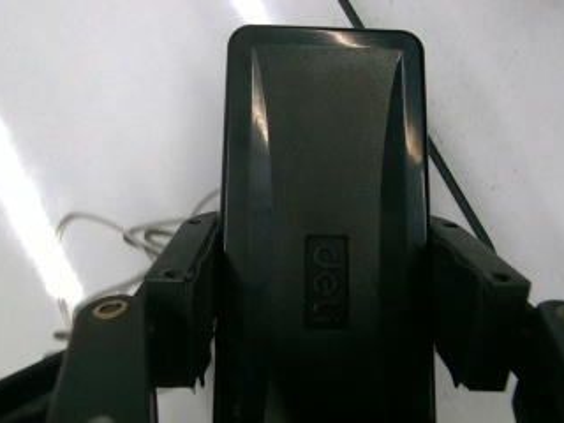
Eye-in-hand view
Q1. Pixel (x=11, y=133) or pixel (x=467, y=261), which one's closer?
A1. pixel (x=467, y=261)

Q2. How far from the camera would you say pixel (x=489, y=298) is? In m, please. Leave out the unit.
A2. 0.064

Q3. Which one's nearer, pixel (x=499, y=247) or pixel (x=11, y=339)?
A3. pixel (x=11, y=339)

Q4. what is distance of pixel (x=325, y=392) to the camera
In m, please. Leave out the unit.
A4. 0.074

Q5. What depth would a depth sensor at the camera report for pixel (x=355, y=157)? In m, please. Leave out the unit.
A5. 0.080

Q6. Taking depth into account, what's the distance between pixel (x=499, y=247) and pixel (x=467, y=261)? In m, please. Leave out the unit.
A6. 0.073

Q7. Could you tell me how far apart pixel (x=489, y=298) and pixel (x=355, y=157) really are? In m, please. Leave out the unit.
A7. 0.036

